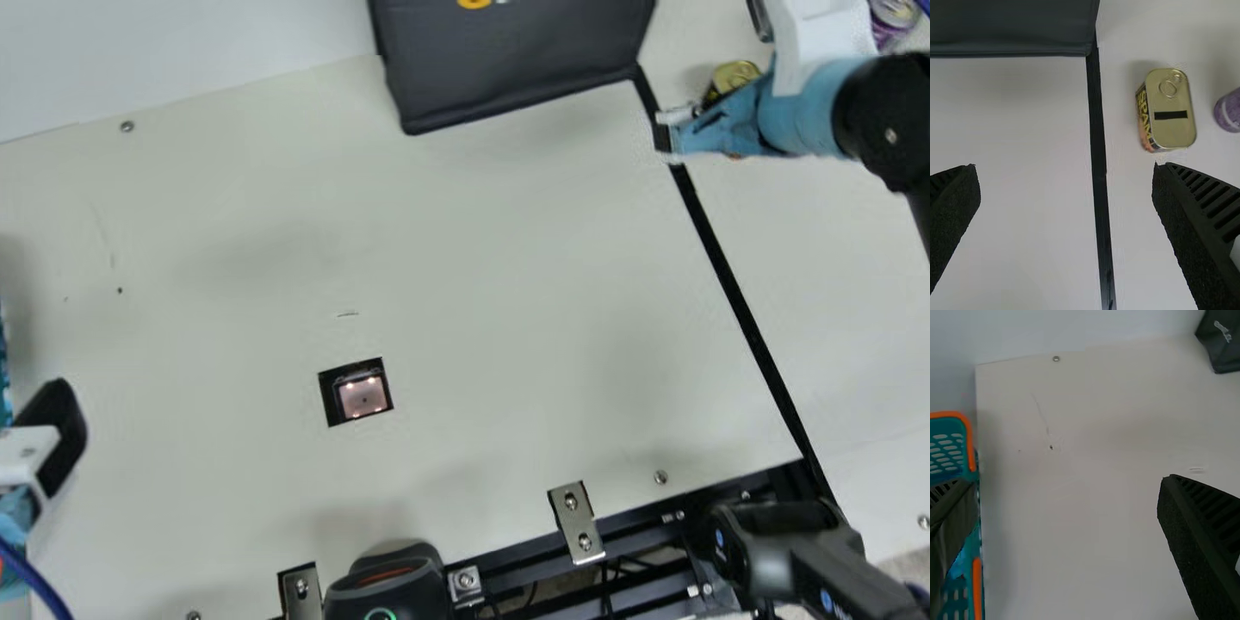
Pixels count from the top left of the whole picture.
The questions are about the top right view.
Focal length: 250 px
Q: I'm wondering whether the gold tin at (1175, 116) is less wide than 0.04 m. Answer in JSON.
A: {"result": false}
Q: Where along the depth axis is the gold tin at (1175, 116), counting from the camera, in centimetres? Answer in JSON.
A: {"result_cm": 30.8}
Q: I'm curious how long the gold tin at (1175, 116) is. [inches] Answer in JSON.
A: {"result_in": 4.0}
